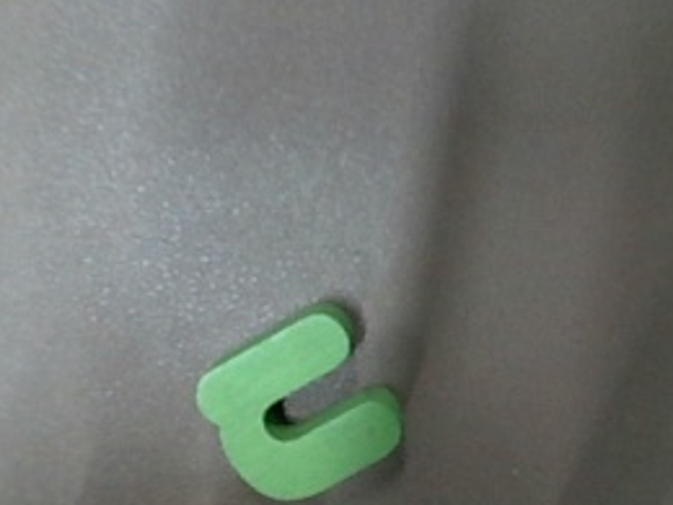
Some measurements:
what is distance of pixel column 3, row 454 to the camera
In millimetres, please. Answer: 155mm
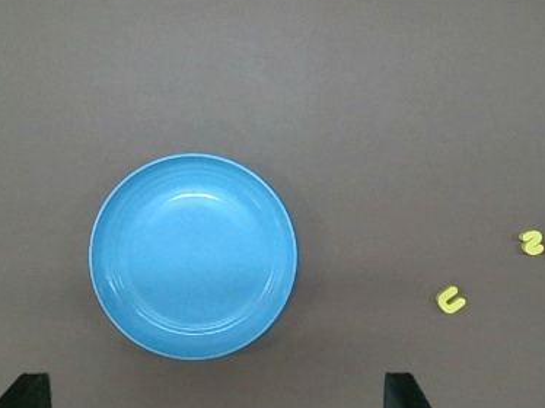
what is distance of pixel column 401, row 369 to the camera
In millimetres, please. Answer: 584mm
